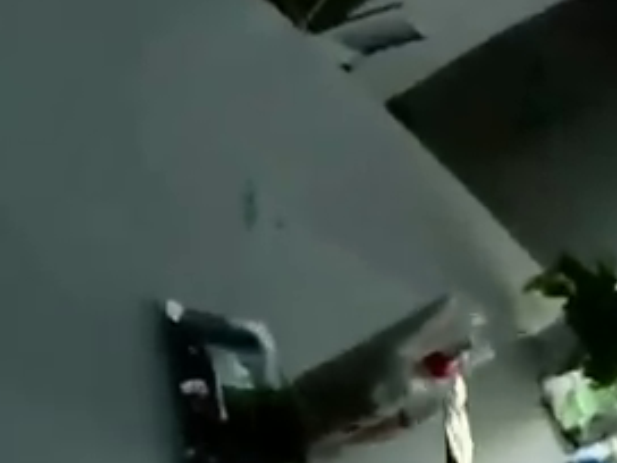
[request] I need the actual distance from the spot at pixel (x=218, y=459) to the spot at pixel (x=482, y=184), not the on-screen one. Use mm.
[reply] ~3071 millimetres
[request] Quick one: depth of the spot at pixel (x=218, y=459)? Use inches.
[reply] ~12.1 inches
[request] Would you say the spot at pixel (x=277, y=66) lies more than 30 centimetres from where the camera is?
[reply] Yes
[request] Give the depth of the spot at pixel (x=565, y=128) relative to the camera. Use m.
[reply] ~2.811 metres
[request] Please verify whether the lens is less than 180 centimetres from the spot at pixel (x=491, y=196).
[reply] No
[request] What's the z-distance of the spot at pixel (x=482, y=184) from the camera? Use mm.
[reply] ~3086 millimetres
